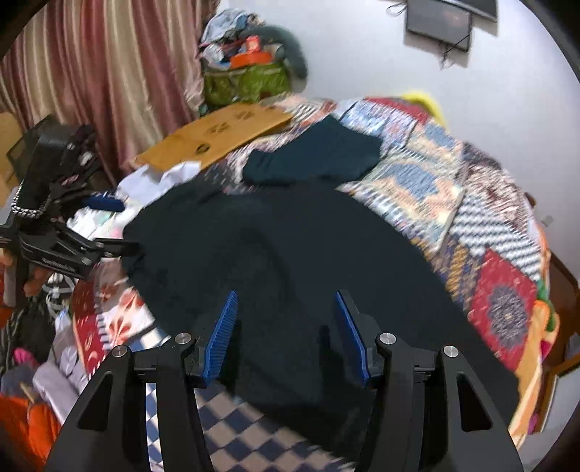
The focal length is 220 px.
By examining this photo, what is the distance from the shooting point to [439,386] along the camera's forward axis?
0.154 feet

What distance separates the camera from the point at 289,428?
0.105 metres

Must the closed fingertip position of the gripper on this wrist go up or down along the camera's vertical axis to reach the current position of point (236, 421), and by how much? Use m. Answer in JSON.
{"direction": "down", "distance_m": 0.077}

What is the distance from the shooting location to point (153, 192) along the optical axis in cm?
62.4

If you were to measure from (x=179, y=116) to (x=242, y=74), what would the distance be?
559 mm

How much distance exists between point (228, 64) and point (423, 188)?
4.943 feet

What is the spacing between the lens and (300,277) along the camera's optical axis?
18.8 cm

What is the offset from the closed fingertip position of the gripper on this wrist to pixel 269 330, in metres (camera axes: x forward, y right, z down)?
(0.025, -0.011, 0.029)

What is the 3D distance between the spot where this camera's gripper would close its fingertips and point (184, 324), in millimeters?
88

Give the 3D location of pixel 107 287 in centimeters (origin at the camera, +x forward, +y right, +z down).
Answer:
(19.3, -19.9, 5.2)

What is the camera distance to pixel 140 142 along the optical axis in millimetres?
1222

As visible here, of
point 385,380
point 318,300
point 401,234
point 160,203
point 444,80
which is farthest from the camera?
point 444,80

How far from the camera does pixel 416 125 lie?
1.754 feet

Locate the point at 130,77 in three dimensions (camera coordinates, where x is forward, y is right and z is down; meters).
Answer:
(0.926, -1.017, -1.087)

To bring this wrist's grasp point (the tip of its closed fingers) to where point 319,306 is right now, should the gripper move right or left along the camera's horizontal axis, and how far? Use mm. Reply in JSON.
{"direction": "right", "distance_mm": 28}

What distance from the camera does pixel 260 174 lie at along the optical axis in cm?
44.6

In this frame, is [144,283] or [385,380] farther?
[144,283]

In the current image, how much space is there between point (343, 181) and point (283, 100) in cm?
83.4

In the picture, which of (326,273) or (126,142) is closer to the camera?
(326,273)

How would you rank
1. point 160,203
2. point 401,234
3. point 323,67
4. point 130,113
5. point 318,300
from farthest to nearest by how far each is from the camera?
point 323,67, point 130,113, point 160,203, point 401,234, point 318,300

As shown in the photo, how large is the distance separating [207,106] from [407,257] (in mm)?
1863

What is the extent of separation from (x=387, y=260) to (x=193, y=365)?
0.645 ft

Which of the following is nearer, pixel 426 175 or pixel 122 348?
pixel 122 348

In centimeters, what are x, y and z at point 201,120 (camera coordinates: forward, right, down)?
(76.4, -32.6, -48.2)

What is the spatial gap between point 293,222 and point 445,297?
0.187m

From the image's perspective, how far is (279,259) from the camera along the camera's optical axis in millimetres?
200

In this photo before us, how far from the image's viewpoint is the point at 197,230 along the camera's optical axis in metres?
0.240
